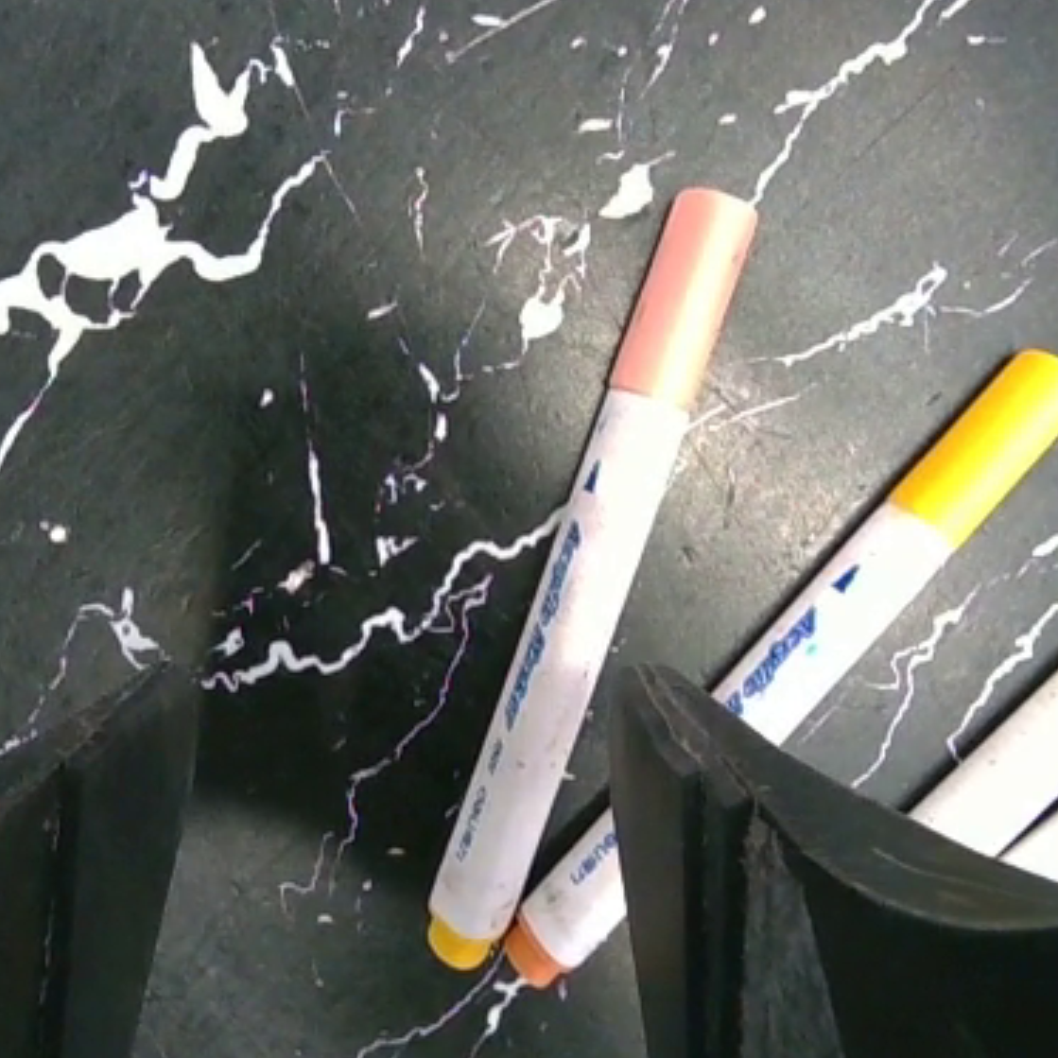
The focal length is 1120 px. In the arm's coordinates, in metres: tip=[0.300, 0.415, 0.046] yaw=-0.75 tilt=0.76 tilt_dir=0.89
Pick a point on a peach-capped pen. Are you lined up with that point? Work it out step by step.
Peach-capped pen: at (560, 690)
Going straight down, the gripper lands at: (416, 644)
Error right in the image ≈ 0.022 m
Error up in the image ≈ -0.005 m
Image right, in the arm's axes = (cos(yaw), sin(yaw)) = (cos(-0.75), sin(-0.75)) = (0.732, -0.682)
Image up, in the arm's axes = (-sin(yaw), cos(yaw)) = (0.682, 0.732)
Move = error right × image right + error up × image up = 0.022 × (0.732, -0.682) + (-0.005) × (0.682, 0.732) = (0.013, -0.019) m
Target = tip + move = (0.300, 0.415) + (0.013, -0.019) = (0.313, 0.396) m
Distance to move = √(0.013² + (-0.019)²) = 0.023 m
Lined up (within 0.02 m)? 0.023 ≥ 0.02, so no
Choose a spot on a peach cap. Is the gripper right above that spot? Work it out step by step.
Peach cap: at (687, 287)
Going straight down, the gripper lands at: (416, 644)
Error right in the image ≈ 0.039 m
Error up in the image ≈ 0.053 m
Image right, in the arm's axes = (cos(yaw), sin(yaw)) = (cos(-0.75), sin(-0.75)) = (0.732, -0.682)
Image up, in the arm's axes = (-sin(yaw), cos(yaw)) = (0.682, 0.732)
Move = error right × image right + error up × image up = 0.039 × (0.732, -0.682) + 0.053 × (0.682, 0.732) = (0.065, 0.012) m
Target = tip + move = (0.300, 0.415) + (0.065, 0.012) = (0.365, 0.427) m
Distance to move = √(0.065² + 0.012²) = 0.066 m
Lined up (within 0.02 m)? 0.066 ≥ 0.02, so no
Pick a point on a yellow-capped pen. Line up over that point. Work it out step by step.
Yellow-capped pen: at (843, 633)
Going straight down, the gripper lands at: (416, 644)
Error right in the image ≈ 0.065 m
Error up in the image ≈ 0.004 m
Image right, in the arm's axes = (cos(yaw), sin(yaw)) = (cos(-0.75), sin(-0.75)) = (0.732, -0.682)
Image up, in the arm's axes = (-sin(yaw), cos(yaw)) = (0.682, 0.732)
Move = error right × image right + error up × image up = 0.065 × (0.732, -0.682) + 0.004 × (0.682, 0.732) = (0.050, -0.041) m
Target = tip + move = (0.300, 0.415) + (0.050, -0.041) = (0.350, 0.374) m
Distance to move = √(0.050² + (-0.041)²) = 0.065 m
Lined up to begin with (within 0.02 m)? 0.065 ≥ 0.02, so no
